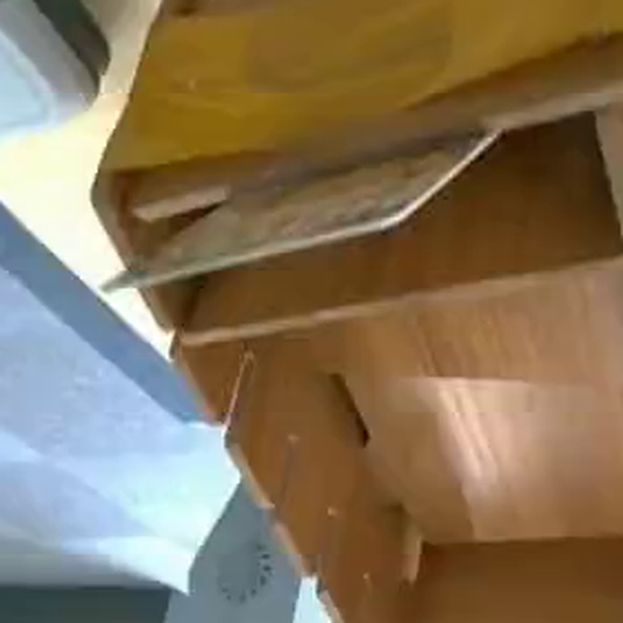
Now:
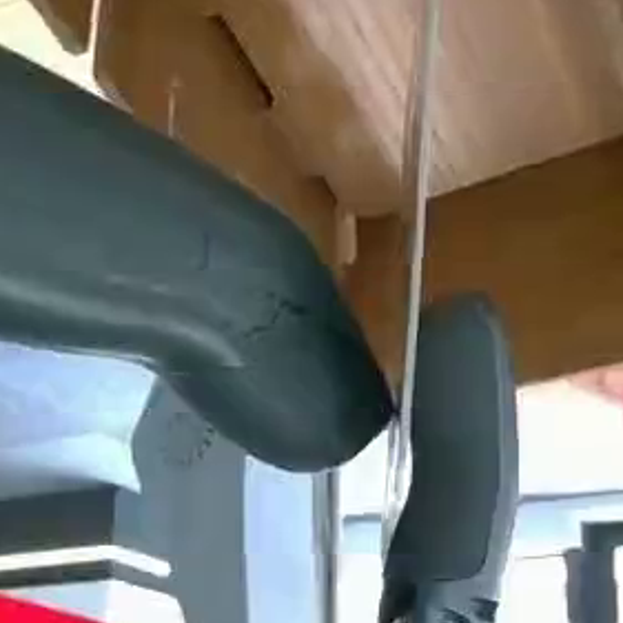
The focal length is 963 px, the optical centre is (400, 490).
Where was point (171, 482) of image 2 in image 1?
[221, 611]
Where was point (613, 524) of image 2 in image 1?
out of view
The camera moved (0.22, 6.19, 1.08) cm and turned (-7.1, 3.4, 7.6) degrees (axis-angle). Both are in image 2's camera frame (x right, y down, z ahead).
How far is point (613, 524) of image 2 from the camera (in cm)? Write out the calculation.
Same point in image 1: out of view, so can't triangulate
Depth ~ 387.9 cm
